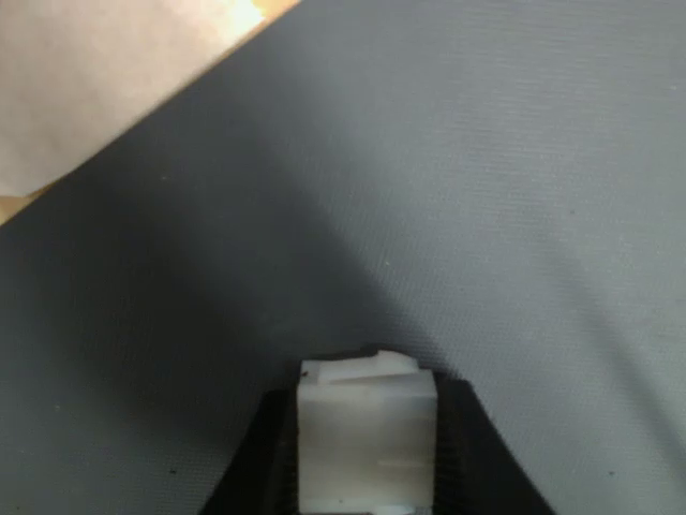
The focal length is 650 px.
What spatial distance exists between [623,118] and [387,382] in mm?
59

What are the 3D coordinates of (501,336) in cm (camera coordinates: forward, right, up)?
(11.9, 2.9, -1.4)

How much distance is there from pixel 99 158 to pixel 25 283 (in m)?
0.028

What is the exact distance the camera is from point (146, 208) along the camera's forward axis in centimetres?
11.5

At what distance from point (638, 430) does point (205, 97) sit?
9.9cm

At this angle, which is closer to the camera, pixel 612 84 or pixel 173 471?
pixel 612 84

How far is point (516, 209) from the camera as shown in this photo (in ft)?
0.369

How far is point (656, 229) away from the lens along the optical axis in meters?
0.111

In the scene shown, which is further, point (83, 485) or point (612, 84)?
point (83, 485)

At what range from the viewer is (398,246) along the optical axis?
0.376 ft

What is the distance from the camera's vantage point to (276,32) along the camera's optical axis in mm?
106

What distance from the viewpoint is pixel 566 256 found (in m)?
0.114

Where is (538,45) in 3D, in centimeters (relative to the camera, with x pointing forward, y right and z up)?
(10.6, 3.1, 3.4)

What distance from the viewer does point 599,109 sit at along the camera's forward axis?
0.107m

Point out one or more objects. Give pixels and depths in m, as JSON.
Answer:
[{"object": "dark-grey mat", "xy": [483, 215], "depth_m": 0.113}]

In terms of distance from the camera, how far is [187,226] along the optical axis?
0.115 meters

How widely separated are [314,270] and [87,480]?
2.44 inches

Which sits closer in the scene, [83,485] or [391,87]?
[391,87]
